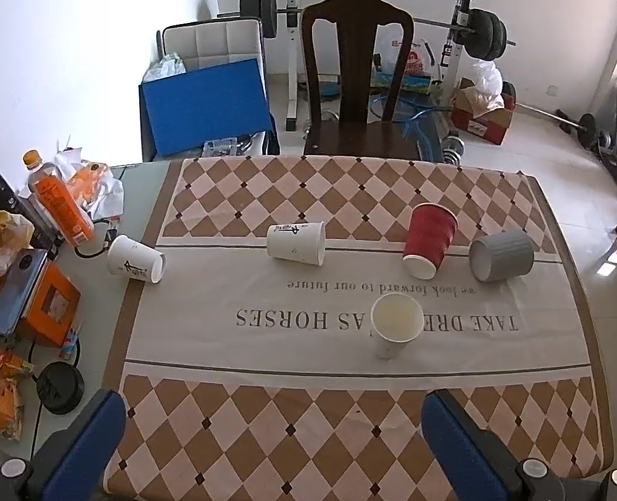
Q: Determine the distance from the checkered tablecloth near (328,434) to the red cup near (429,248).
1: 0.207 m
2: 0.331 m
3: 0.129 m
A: 2
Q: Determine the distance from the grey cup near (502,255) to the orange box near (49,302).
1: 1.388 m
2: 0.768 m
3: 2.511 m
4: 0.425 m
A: 2
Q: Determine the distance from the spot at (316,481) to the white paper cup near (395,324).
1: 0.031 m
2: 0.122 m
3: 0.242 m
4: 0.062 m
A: 3
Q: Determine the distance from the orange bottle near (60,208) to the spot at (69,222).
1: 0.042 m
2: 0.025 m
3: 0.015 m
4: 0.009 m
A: 1
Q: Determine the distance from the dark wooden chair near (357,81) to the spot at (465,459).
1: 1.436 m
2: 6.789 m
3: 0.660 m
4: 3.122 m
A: 1
